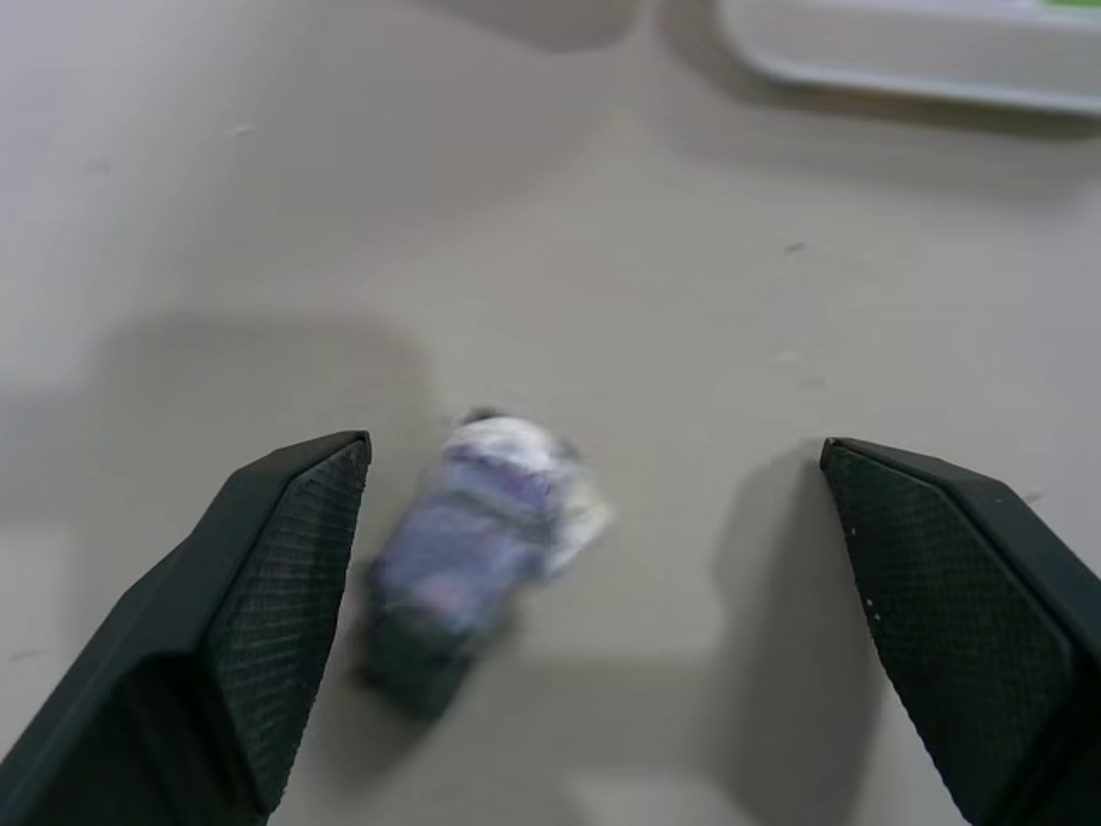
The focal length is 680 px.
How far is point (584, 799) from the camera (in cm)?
8.8
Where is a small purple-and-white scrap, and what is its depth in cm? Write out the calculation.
Pixel: (468, 554)
Endpoints: (358, 671), (564, 440)
Size in pixels = √((564 - 358)² + (671 - 440)²) = 310 px
True size ≈ 4.4 cm
Depth = focal length · true size / size in pixels = 680 · 4.4 / 310 = 9.7 cm
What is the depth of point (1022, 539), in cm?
6.8
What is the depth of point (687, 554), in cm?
10.0
